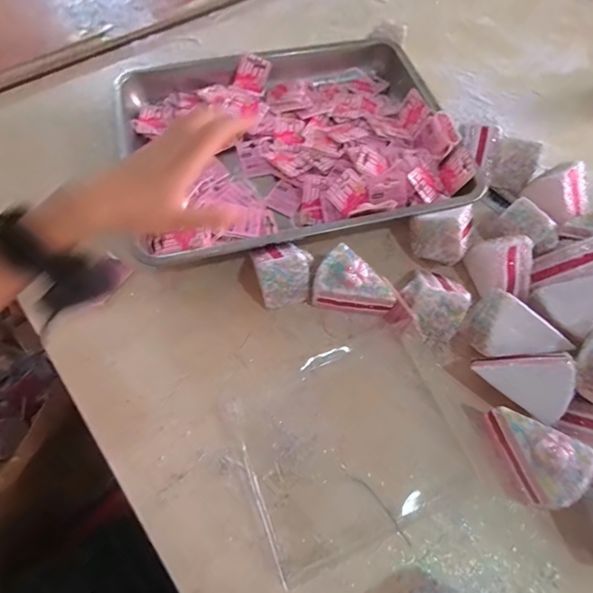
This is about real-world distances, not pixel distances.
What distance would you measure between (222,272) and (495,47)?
2.145ft

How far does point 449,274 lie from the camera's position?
0.487 meters

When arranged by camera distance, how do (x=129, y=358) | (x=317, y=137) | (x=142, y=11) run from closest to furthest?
(x=129, y=358) < (x=317, y=137) < (x=142, y=11)

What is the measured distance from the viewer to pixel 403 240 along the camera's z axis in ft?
1.641

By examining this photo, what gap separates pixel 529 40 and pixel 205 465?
889 mm

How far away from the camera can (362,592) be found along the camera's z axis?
1.092 feet

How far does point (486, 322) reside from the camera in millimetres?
398

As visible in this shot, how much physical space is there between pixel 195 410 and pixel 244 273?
0.167 metres

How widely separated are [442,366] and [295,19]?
695 mm

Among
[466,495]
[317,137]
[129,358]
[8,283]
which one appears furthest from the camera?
[317,137]

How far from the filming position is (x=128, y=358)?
41.5 cm

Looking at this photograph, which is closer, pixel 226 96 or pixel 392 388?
pixel 392 388

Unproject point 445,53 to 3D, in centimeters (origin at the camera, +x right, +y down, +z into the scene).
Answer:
(26.1, -42.5, 67.5)

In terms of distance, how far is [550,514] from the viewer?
36.2 centimetres

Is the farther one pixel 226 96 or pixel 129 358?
pixel 226 96

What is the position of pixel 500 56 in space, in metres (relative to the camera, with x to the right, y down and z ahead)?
(0.361, -0.425, 0.685)

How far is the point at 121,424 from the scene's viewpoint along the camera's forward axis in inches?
15.11

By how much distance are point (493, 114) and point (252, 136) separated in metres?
0.388

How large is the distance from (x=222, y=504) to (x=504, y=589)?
25.6cm

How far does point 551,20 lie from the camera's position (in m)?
0.737

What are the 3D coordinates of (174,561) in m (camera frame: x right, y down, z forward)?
(-0.106, 0.230, 0.337)

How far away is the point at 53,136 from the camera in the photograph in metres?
0.619

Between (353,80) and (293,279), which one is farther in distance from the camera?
(353,80)
